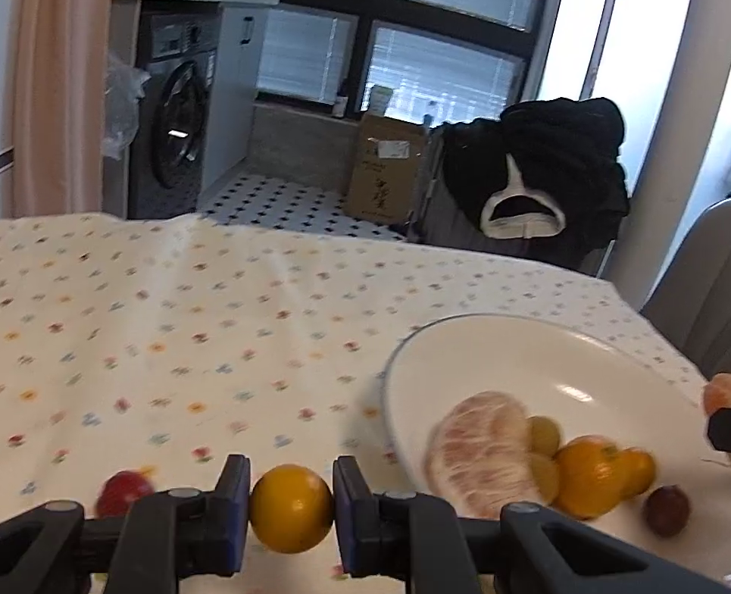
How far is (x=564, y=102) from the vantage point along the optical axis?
1.19m

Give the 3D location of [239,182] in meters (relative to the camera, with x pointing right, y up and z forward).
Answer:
(-0.588, 0.551, 2.604)

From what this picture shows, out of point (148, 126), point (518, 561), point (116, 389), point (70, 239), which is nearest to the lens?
point (518, 561)

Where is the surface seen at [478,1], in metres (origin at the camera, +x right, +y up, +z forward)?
(0.571, 1.405, 2.400)

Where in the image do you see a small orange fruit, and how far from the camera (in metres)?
(291, 510), 0.122 metres

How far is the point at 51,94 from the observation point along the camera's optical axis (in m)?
0.94

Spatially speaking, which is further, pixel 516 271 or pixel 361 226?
pixel 361 226

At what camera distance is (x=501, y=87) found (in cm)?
260.6

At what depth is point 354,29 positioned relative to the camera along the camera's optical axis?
8.345ft

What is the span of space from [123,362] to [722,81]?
1296mm

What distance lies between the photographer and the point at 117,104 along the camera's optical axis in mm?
1259

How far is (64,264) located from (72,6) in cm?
85.8

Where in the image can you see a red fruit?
(124, 491)

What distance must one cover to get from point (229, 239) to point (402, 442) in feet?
0.81

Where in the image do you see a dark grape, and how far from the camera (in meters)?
[666, 510], 0.234 meters

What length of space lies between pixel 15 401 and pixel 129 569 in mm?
201

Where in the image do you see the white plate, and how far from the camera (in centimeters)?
(566, 361), 32.5 centimeters

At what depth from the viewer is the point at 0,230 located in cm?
35.6

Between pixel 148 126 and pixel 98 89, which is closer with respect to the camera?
pixel 98 89

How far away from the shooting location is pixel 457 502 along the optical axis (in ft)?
0.70

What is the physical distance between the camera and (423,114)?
2711mm
